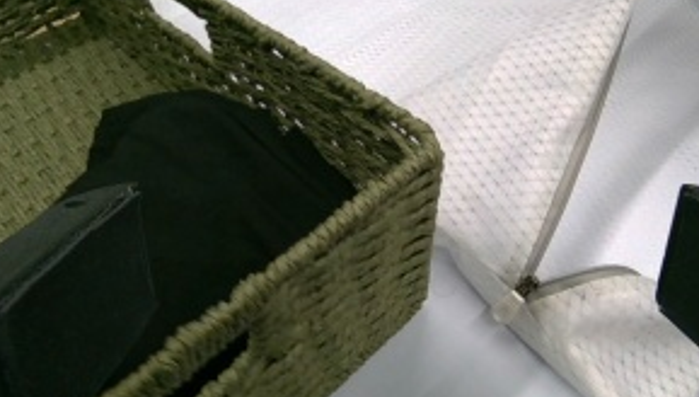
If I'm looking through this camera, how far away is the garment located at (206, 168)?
0.225 m
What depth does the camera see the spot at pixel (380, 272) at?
0.207 m
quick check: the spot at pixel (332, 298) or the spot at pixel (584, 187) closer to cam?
the spot at pixel (332, 298)
